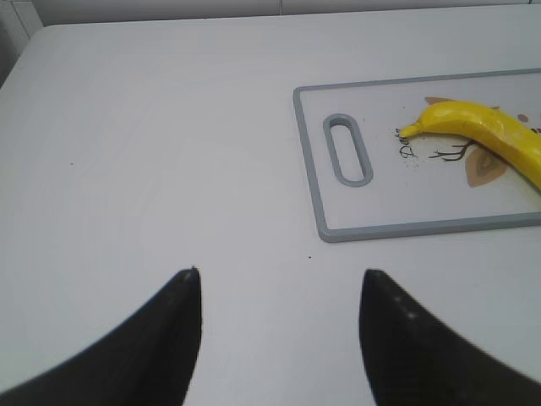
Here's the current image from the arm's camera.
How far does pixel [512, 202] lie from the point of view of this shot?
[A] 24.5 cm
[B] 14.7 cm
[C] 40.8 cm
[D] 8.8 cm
C
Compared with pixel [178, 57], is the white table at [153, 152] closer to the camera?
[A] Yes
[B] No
A
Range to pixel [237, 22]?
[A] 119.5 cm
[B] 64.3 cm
B
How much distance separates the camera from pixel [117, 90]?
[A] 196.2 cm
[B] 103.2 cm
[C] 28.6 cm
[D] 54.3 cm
D
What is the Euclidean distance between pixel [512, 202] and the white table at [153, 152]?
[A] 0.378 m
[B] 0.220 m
A
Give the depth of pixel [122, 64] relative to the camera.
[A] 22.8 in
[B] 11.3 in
A
